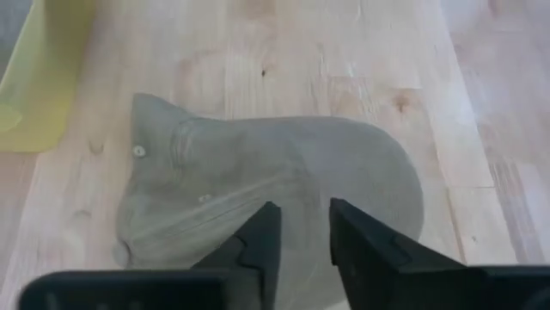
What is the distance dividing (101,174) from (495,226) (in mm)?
320

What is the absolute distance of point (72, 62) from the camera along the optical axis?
0.22m

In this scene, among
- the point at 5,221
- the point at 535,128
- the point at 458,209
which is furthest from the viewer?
the point at 535,128

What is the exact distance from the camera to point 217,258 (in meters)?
0.06

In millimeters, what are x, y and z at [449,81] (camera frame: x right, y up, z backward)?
(170, 75, -272)

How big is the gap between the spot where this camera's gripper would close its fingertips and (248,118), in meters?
0.14

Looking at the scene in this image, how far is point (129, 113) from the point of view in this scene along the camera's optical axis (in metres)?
0.23

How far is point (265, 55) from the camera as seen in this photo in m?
0.26

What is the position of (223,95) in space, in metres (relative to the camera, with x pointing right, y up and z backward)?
(-0.048, 0.055, -0.244)

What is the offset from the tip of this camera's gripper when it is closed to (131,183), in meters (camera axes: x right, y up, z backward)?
(-0.119, 0.000, -0.096)

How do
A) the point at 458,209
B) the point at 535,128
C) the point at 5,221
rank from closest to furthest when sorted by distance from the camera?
1. the point at 5,221
2. the point at 458,209
3. the point at 535,128

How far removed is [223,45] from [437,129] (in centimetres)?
21.3

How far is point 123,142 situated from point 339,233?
0.20 m

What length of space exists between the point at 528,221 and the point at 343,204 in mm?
235

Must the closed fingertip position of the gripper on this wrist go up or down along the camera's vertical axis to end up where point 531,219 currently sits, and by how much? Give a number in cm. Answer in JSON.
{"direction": "down", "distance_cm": 3.3}

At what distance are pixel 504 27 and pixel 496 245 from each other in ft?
0.79

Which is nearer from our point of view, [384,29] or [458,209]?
[458,209]

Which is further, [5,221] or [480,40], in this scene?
[480,40]

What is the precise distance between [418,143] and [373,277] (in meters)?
0.21

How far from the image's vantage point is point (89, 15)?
0.795 feet

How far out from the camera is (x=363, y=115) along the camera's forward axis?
251mm

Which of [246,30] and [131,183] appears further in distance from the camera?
[246,30]

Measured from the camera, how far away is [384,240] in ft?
0.23

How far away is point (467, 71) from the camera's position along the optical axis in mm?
278

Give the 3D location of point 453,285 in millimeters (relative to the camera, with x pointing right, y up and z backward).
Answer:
(27, -19, -42)

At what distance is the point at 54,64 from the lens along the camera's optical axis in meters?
0.20

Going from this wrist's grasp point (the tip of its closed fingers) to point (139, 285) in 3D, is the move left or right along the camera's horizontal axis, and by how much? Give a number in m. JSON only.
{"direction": "left", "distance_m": 0.028}
